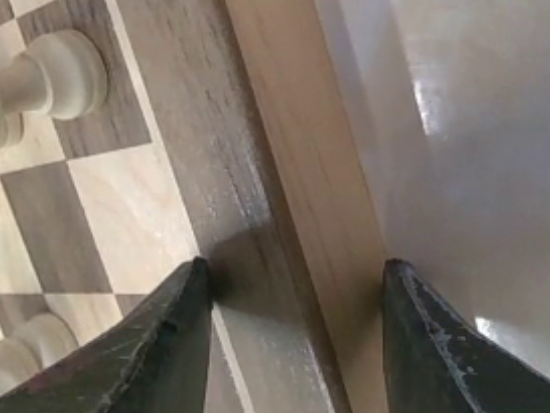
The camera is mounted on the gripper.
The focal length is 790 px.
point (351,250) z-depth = 143 mm
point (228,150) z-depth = 136 mm
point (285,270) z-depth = 137 mm
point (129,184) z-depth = 161 mm
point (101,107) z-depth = 161 mm
